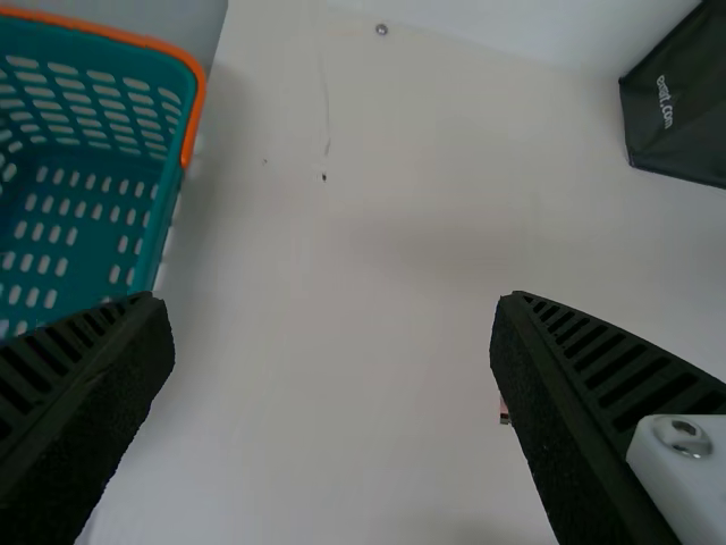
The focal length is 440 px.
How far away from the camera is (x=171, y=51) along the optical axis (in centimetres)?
38.7

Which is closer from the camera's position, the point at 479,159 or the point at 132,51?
the point at 132,51

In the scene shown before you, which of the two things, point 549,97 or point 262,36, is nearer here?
point 262,36

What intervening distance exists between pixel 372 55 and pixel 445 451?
414 mm

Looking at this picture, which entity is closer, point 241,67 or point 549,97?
point 241,67

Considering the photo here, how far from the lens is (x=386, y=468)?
36.0 centimetres

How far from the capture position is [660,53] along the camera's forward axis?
0.507m

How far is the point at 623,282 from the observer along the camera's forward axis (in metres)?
0.464

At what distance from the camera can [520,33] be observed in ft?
1.694

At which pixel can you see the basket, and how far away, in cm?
(142, 256), 30.7 cm

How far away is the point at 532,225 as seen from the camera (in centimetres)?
46.3

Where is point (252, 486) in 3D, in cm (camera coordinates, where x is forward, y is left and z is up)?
(33.6, 8.5, -16.9)

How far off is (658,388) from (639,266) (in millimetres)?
472

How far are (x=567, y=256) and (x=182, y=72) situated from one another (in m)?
0.413

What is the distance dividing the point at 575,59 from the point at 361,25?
27.0cm

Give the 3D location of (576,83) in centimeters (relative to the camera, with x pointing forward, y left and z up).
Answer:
(54.5, -26.6, 22.6)

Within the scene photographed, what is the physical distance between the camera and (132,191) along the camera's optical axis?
1.731 ft

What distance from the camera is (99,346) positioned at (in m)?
0.089
